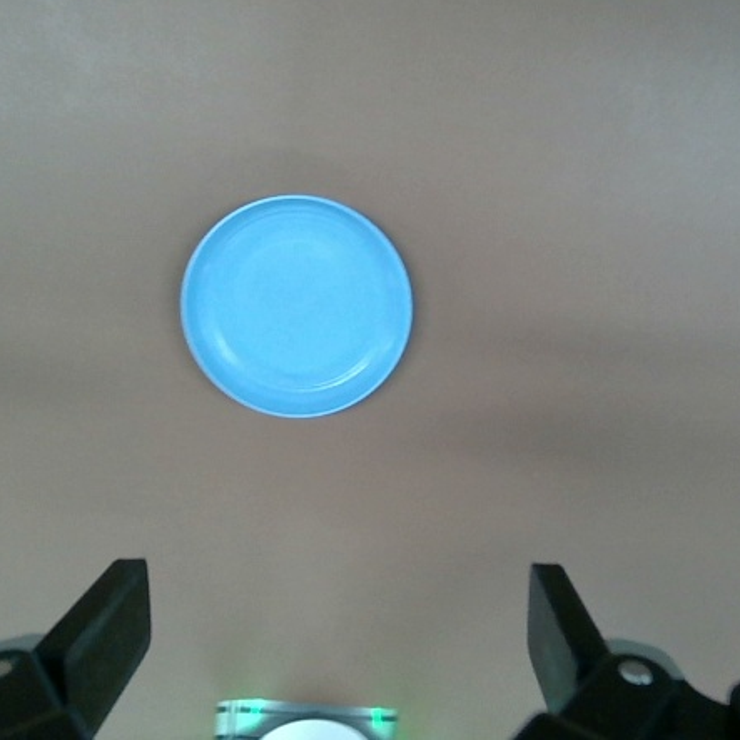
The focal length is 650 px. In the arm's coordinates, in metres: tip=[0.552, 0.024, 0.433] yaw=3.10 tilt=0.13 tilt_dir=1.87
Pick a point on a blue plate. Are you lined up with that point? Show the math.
Blue plate: pixel (296, 304)
Going straight down, the gripper lands at: (349, 293)
Gap right in the image: about -0.048 m
Gap up in the image: about -0.009 m
Image right, in the arm's axes = (cos(yaw), sin(yaw)) = (cos(3.10), sin(3.10)) = (-0.999, 0.042)
Image up, in the arm's axes = (-sin(yaw), cos(yaw)) = (-0.042, -0.999)
Move = gap right * image right + gap up * image up = -0.048 * (-0.999, 0.042) + (-0.009) * (-0.042, -0.999) = (0.048, 0.007) m
Goal = tip + move = (0.552, 0.024) + (0.048, 0.007) = (0.600, 0.031) m
Length of the move = sqrt(0.048^2 + 0.007^2) = 0.049 m
Lined up (within 0.02 m)? 0.049 >= 0.02, so no
